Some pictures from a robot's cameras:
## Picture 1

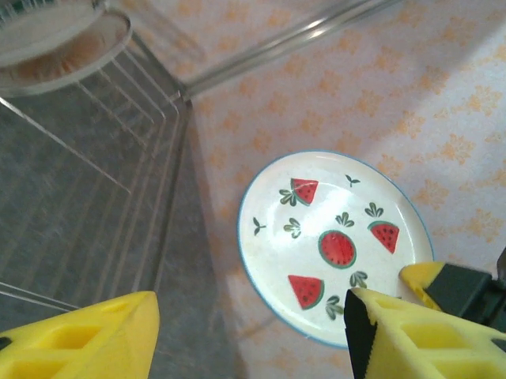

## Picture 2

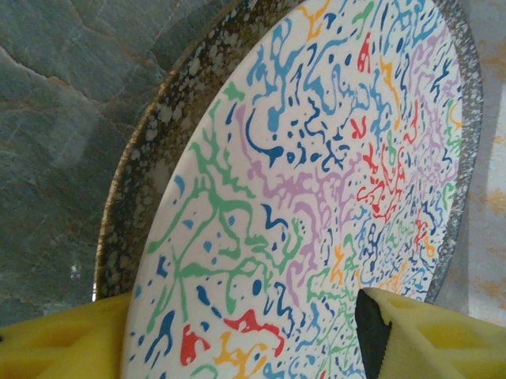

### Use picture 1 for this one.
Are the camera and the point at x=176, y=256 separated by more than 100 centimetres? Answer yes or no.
No.

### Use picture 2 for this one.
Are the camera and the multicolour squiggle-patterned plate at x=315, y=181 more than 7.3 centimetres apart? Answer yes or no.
Yes.

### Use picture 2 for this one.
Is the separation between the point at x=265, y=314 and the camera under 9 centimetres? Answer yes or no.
No.

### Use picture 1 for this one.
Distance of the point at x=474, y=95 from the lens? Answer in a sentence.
The depth at the point at x=474, y=95 is 56.1 centimetres.

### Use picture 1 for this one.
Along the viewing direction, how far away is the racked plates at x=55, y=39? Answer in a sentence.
The racked plates at x=55, y=39 are at a depth of 30.2 centimetres.

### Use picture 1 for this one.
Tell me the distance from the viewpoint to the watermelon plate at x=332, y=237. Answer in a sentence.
Relative to the camera, the watermelon plate at x=332, y=237 sits at a depth of 32.2 centimetres.

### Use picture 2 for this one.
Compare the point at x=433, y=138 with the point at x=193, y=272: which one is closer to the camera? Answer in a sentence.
For the point at x=433, y=138 versus the point at x=193, y=272, closer to the camera is the point at x=193, y=272.

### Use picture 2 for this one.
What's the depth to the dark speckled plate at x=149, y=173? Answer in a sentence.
From where the picture was taken, the dark speckled plate at x=149, y=173 is about 9.0 centimetres away.

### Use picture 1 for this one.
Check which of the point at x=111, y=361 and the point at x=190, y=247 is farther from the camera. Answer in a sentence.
In terms of distance to the camera, between the point at x=111, y=361 and the point at x=190, y=247 the larger belongs to the point at x=190, y=247.

